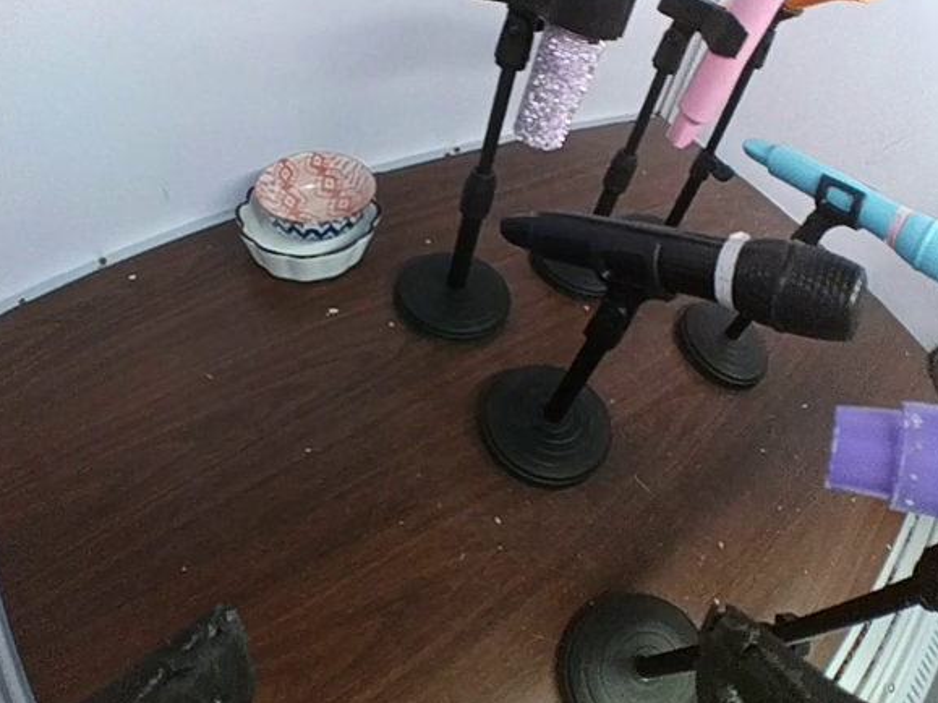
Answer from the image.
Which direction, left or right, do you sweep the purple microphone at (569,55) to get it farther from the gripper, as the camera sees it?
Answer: right
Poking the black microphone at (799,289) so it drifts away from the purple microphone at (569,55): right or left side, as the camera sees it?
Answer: left
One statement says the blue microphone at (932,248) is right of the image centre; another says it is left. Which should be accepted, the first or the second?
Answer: the first
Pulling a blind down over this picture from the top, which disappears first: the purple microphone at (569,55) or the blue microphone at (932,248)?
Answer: the purple microphone
